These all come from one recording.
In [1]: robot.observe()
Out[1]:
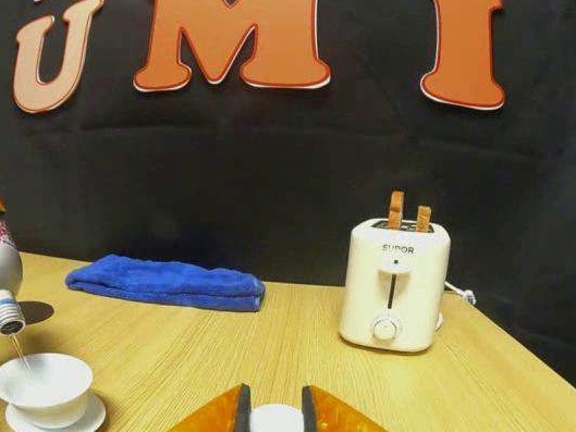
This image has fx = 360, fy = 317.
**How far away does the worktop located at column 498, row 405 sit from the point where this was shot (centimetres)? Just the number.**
25.1

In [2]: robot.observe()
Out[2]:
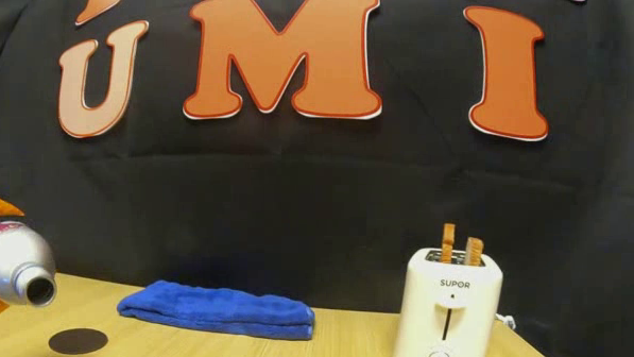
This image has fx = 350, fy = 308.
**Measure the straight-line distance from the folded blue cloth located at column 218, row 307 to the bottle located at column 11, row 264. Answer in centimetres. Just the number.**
44.3

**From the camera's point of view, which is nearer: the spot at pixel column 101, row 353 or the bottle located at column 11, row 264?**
bottle located at column 11, row 264

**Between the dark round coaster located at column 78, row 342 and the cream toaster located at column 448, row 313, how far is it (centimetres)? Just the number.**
52.1

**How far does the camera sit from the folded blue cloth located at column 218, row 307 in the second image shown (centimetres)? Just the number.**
53.8

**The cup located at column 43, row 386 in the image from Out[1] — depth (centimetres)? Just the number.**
18.3

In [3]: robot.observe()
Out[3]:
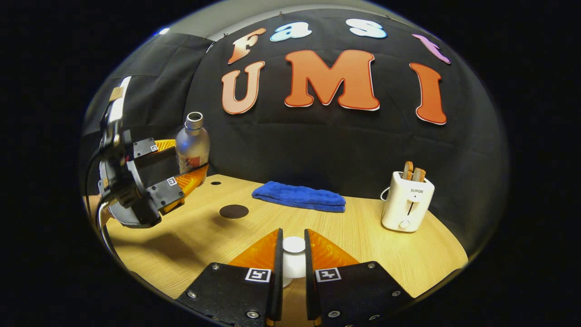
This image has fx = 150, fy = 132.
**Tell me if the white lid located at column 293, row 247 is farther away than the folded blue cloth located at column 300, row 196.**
no

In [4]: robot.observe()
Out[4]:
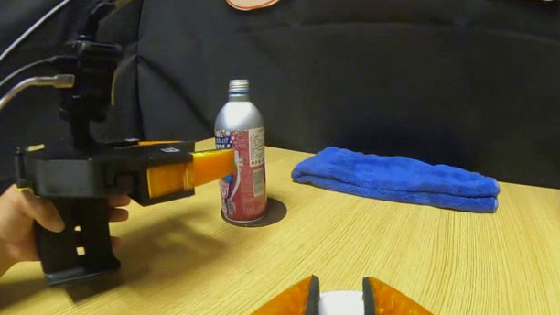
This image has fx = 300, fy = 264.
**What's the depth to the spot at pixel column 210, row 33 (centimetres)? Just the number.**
71.0

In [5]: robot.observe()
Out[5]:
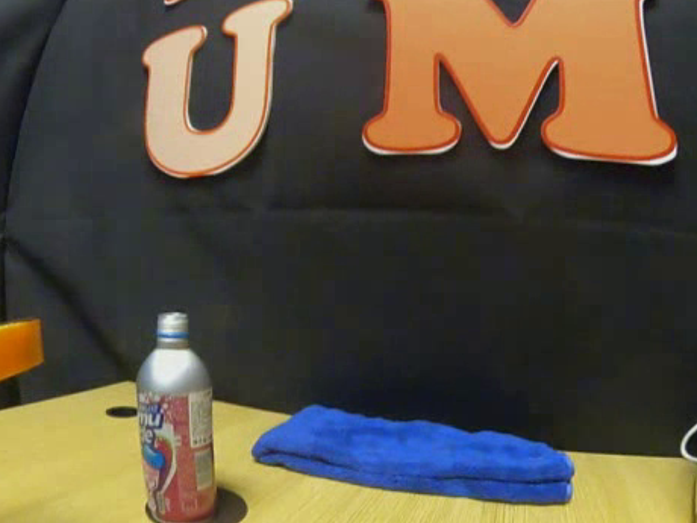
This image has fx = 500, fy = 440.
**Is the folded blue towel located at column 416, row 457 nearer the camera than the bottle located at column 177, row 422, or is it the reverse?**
bottle

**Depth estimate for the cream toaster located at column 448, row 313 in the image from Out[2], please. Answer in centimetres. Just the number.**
34.2

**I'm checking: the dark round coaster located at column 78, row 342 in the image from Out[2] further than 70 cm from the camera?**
no

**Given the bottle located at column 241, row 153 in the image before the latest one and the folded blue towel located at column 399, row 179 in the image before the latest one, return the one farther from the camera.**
folded blue towel

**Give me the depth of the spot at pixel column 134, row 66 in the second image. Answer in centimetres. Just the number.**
63.0

